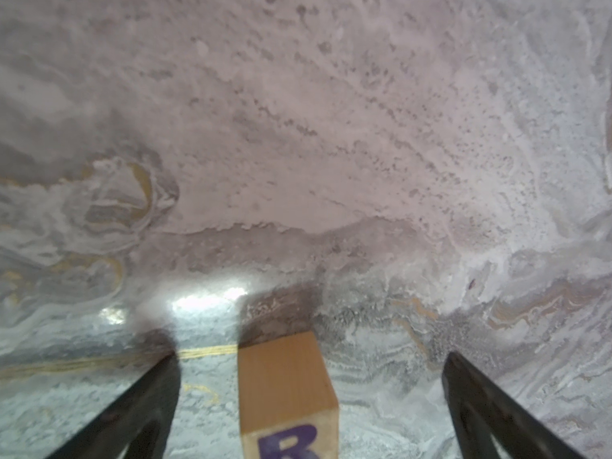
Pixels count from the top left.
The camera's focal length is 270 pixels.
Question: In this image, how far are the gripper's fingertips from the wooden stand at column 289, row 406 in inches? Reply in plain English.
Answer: Around 0.6 in to the wooden stand at column 289, row 406.

